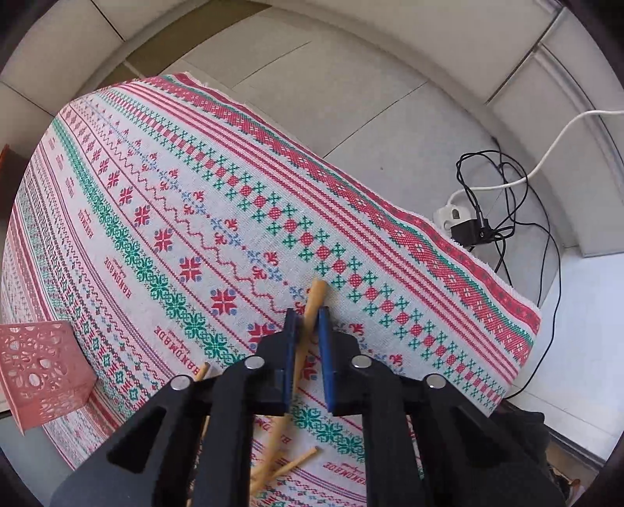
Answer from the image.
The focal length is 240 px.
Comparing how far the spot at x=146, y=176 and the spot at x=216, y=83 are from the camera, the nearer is the spot at x=146, y=176.
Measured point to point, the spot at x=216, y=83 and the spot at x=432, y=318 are 63.5 cm apart.
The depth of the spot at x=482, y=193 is 38.0 cm.
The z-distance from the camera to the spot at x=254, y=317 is 12.6 cm.
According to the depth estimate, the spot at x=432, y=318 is 11.9 cm from the camera.
